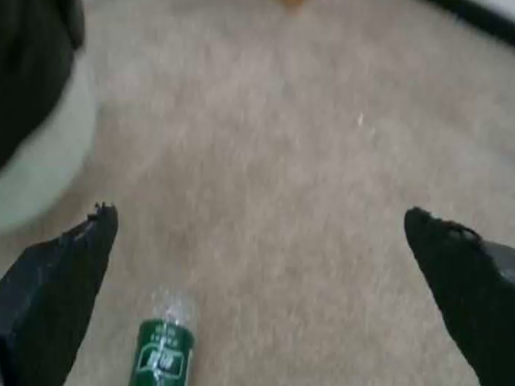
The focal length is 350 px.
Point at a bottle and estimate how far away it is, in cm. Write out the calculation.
Position in the image: (160, 376)
Opposite edges: (133, 364), (190, 374)
Apparent size = sqrt((190 - 133)^2 + (374 - 364)^2) = 58 px
Actual size ≈ 5.4 cm
Distance = focal length * actual size / apparent size = 350 * 5.4 / 58 = 32.6 cm
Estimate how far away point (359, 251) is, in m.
0.494
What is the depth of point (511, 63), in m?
0.817
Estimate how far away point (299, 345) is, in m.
0.415
